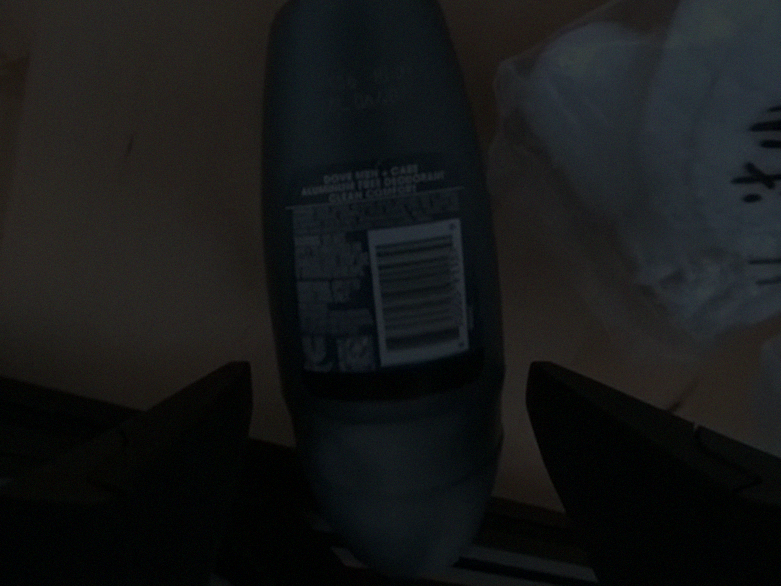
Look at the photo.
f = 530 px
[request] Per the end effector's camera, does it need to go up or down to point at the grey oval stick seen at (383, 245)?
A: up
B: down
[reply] A
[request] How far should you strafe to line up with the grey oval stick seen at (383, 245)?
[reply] 0.4 cm left
